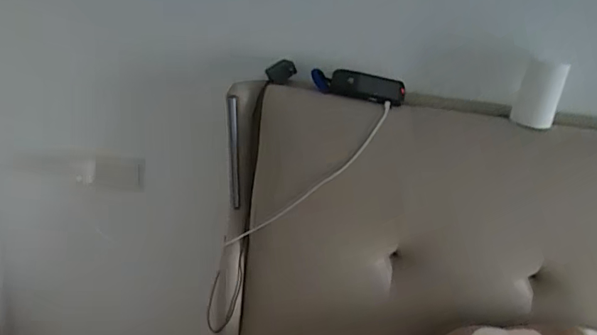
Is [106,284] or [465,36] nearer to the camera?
[465,36]

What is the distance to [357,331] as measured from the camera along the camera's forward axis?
104.3cm

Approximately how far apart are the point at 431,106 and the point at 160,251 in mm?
884

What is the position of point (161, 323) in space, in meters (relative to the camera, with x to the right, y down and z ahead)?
(-0.389, 0.446, 1.365)

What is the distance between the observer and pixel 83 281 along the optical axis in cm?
138.0

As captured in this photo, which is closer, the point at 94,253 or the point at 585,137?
the point at 585,137

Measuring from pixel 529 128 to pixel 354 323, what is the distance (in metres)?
0.549

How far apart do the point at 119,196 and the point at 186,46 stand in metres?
0.494

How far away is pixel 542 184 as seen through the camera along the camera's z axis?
964 millimetres

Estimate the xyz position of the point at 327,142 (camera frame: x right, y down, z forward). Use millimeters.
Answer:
(64, -56, 1069)

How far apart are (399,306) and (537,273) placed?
294mm

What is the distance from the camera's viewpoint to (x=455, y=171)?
0.962 meters

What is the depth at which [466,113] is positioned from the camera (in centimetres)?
98.4

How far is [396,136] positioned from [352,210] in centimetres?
20.0

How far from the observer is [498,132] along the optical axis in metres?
0.975

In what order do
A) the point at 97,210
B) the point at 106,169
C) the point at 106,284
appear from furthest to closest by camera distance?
the point at 106,284, the point at 97,210, the point at 106,169

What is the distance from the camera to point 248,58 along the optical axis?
3.201 ft

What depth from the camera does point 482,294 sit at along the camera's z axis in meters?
1.008

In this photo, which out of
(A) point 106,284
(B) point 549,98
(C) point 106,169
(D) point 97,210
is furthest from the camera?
(A) point 106,284

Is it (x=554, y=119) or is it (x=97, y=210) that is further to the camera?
(x=97, y=210)

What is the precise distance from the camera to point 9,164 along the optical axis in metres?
1.189

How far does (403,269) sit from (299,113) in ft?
1.297

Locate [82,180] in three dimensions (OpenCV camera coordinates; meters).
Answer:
(-0.513, 0.031, 1.140)
